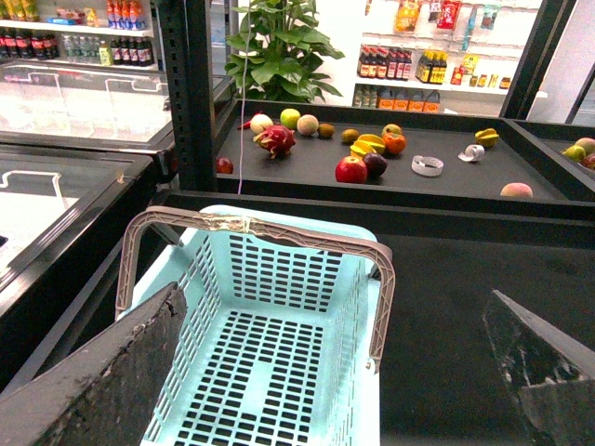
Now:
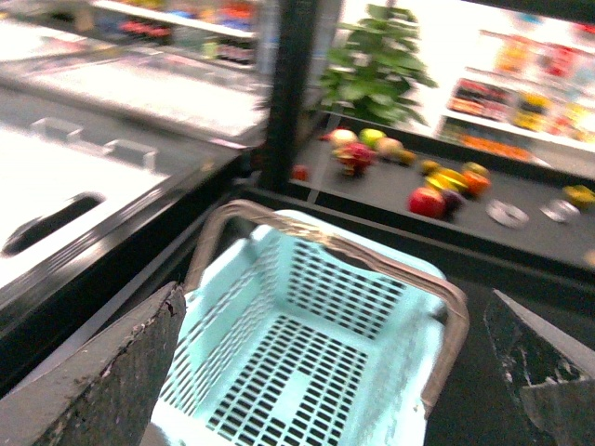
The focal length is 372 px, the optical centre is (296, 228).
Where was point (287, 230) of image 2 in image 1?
[209, 226]
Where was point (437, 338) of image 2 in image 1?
[376, 295]
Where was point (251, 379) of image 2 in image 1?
[213, 382]
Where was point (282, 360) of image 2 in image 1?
[241, 354]
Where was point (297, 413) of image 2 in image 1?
[265, 401]
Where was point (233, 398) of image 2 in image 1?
[199, 405]
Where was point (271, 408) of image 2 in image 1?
[239, 404]
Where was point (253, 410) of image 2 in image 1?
[221, 411]
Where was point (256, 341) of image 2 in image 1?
[211, 343]
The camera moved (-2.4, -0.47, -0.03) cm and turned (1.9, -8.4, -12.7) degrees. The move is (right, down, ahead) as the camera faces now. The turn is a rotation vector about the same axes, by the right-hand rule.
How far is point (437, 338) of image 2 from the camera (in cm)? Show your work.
In image 1: (376, 295)
Lens distortion: small
Without the rotation = (376, 295) rotated by (-1.9, 8.4, 12.7) degrees = (416, 334)
Shift in x = 416 − 437 = -21 px
Pixels from centre = 416 − 296 = 120 px
Depth = (focal length × move right − pixels from centre × move ahead) / shift = (372 × (-2.4) − 120 × (-0.03)) / (-21) = (-892.8 − (-3.6)) / (-21) = -889.2 / (-21) = 42.3 cm
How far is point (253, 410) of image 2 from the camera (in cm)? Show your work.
In image 1: (221, 411)
Lens distortion: small
Without the rotation = (221, 411) rotated by (-1.9, 8.4, 12.7) degrees = (236, 407)
Shift in x = 236 − 253 = -17 px
Pixels from centre = 236 − 296 = -60 px
Depth = (focal length × move right − pixels from centre × move ahead) / shift = (372 × (-2.4) − (-60) × (-0.03)) / (-17) = (-892.8 − 1.8) / (-17) = -894.6 / (-17) = 52.6 cm
